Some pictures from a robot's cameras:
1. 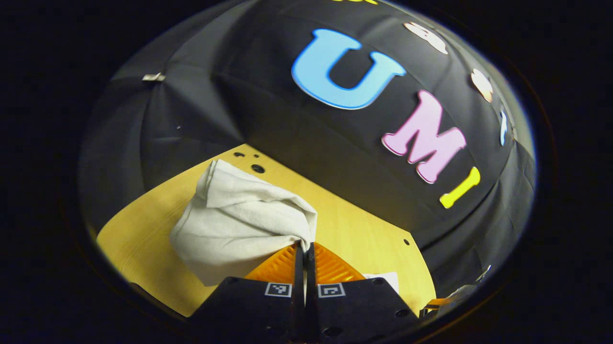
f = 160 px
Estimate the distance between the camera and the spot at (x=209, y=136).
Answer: roughly 559 mm
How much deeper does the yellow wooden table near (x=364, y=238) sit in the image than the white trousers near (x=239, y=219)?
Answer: roughly 352 mm
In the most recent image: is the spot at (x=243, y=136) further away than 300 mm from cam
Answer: yes
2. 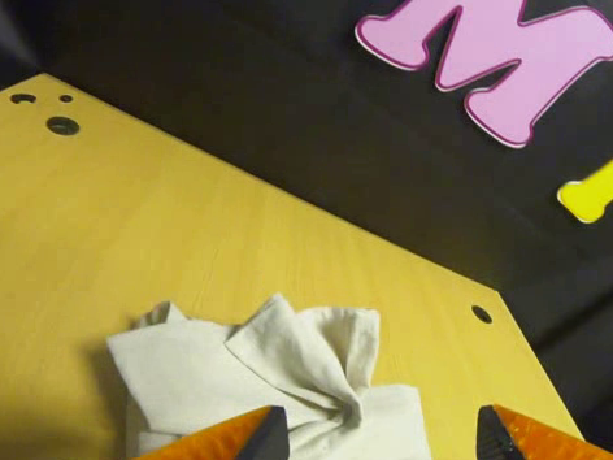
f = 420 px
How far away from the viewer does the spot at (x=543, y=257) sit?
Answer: roughly 733 mm
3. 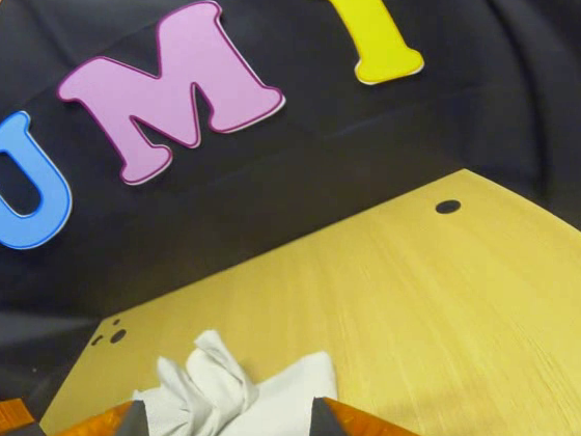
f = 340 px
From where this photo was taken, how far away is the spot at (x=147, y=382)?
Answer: roughly 514 mm
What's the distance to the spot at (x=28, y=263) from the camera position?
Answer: roughly 611 mm
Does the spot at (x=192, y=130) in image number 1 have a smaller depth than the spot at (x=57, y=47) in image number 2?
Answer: yes
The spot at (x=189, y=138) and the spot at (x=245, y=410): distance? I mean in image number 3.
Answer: roughly 533 mm
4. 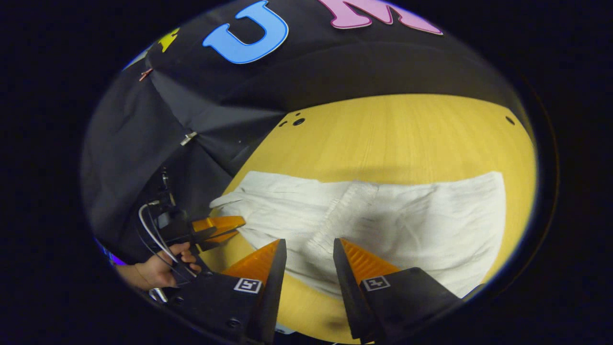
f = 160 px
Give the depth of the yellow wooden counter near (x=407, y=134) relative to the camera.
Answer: roughly 310 mm
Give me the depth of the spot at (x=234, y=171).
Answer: roughly 867 mm
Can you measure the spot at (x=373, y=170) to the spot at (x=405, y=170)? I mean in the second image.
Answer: roughly 52 mm
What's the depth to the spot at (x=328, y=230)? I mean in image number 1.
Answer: roughly 440 mm
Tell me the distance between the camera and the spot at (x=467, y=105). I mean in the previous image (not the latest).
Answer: roughly 679 mm
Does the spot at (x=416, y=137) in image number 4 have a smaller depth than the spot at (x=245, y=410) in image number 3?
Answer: yes
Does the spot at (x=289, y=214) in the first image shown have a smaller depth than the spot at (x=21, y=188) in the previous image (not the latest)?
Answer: yes
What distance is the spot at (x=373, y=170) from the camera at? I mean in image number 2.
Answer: roughly 645 mm
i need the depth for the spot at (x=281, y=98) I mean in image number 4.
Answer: roughly 508 mm
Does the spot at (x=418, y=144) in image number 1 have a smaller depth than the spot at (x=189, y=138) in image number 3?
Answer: yes
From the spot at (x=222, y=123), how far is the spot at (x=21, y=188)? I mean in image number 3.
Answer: roughly 458 mm
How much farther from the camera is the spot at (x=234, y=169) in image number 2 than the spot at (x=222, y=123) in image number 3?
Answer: 104 mm
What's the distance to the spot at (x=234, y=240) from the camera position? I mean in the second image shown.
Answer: roughly 573 mm
